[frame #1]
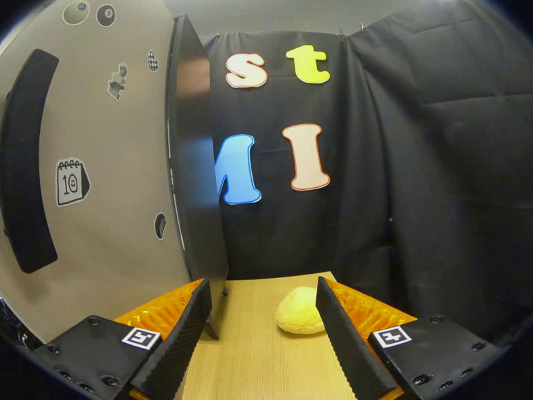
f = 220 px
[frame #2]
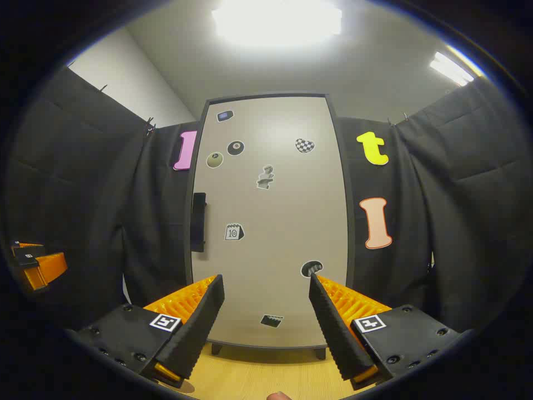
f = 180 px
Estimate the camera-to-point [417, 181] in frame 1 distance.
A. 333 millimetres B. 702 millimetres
B.

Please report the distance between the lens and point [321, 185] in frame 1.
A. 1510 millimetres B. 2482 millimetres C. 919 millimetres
C.

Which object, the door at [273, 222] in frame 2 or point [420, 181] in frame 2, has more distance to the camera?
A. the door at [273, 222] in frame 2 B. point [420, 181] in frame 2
B.

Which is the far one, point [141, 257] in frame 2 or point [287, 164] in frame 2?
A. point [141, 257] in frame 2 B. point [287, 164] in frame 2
A.

